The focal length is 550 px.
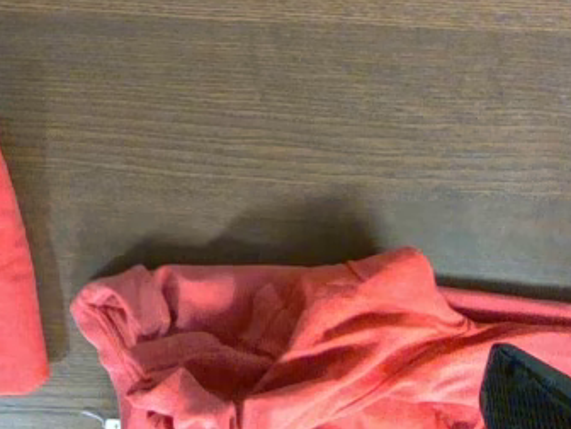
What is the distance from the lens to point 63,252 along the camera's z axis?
35.5 cm

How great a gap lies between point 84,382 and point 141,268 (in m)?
0.091

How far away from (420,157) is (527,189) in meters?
0.073

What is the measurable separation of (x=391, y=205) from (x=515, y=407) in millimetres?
283

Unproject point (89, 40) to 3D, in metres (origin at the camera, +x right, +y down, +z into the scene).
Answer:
(-0.130, -0.115, 0.348)

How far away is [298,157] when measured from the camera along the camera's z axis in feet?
1.190

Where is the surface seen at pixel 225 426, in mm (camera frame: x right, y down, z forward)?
(-33, 112, 297)

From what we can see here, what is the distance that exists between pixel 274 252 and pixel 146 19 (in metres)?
0.175

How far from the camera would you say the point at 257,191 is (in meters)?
0.362

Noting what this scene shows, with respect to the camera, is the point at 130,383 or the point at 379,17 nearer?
the point at 130,383

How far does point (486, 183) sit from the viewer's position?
14.70 inches

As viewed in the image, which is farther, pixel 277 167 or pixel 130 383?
pixel 277 167

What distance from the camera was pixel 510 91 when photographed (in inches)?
14.61

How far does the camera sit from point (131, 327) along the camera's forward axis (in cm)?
32.2

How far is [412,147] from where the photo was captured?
1.208ft

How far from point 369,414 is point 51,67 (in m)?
0.296

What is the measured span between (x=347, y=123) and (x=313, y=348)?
0.145 meters

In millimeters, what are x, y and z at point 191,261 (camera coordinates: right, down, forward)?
(-62, 30, 361)

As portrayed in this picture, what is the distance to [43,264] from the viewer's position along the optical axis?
35.4 centimetres

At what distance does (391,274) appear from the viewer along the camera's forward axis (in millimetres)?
321

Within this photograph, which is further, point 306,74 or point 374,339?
point 306,74
